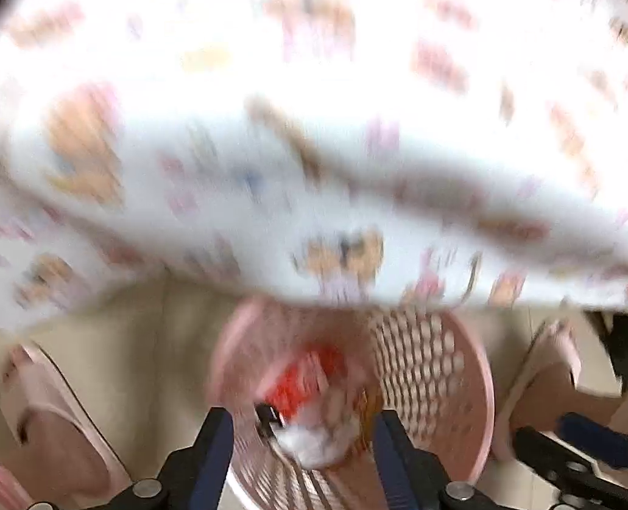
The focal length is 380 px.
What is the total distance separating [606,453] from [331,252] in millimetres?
180

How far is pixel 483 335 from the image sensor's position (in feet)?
1.76

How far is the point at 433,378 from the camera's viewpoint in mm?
351

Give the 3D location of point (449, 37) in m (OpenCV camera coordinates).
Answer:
(0.053, -0.089, 0.124)

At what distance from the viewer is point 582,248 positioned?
135 millimetres

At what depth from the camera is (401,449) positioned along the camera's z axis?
0.08 m

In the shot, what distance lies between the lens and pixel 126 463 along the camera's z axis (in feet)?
1.26

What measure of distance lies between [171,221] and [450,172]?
0.09m

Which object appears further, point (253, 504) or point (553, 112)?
point (253, 504)

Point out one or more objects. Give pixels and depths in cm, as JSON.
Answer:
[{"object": "printed cloth", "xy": [332, 117], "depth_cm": 9.4}]

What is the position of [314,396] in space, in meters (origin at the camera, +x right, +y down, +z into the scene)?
(0.001, 0.181, 0.456)

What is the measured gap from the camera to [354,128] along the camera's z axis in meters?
0.10

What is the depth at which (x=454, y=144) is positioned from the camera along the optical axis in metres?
0.10

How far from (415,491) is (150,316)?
0.47 meters

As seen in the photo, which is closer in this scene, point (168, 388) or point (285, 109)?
point (285, 109)

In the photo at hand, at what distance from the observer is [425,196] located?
0.12 metres

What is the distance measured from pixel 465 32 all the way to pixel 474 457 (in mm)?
306

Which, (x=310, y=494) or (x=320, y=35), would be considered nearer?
(x=320, y=35)
